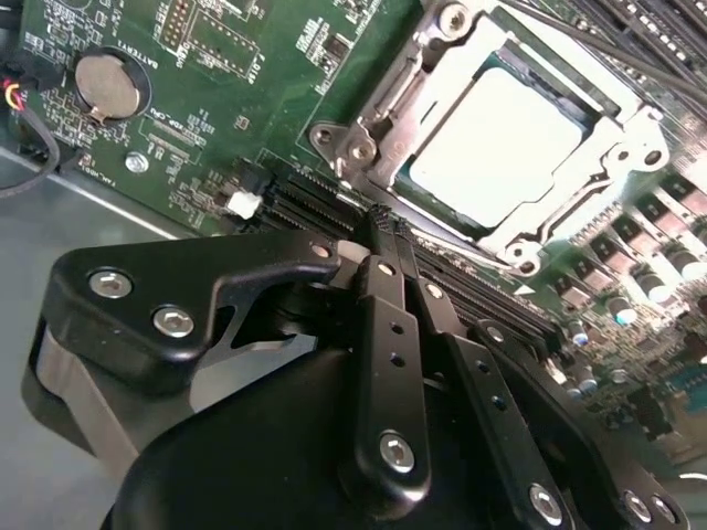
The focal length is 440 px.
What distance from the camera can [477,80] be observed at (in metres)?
0.127

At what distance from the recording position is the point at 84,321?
6.5 cm

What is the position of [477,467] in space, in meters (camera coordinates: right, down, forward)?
(0.021, 0.034, 0.072)

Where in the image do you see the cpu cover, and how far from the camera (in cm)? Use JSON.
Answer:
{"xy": [381, 116], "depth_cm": 13.6}

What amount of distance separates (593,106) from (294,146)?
0.095m

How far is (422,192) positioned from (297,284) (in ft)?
0.229

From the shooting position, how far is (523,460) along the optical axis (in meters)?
0.071

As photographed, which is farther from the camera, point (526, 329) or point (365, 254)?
point (526, 329)

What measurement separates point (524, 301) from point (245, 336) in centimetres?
12.7

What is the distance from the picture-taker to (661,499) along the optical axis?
3.20 inches

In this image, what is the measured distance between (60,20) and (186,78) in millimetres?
39

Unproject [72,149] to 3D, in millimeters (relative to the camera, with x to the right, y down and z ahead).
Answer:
(-100, -41, 155)

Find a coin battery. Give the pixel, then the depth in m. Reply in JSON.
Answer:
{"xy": [102, 83], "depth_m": 0.136}

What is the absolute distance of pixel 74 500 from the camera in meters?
0.238

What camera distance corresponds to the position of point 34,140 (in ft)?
0.496

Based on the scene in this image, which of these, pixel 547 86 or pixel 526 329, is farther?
pixel 526 329

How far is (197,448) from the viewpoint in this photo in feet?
0.190

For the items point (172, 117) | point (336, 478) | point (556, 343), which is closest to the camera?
point (336, 478)

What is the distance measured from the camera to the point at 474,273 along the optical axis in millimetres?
177
